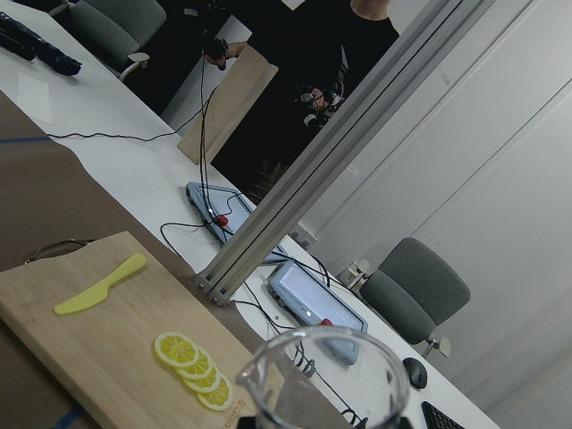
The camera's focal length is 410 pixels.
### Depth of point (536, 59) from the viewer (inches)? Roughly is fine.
~84 inches

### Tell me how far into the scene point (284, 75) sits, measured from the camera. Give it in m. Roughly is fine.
~1.48 metres

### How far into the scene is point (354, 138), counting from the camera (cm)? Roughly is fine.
~57 centimetres

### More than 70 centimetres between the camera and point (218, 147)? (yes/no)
yes

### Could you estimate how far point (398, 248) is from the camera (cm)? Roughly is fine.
~215 centimetres

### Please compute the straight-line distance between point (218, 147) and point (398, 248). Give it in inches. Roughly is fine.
~47 inches

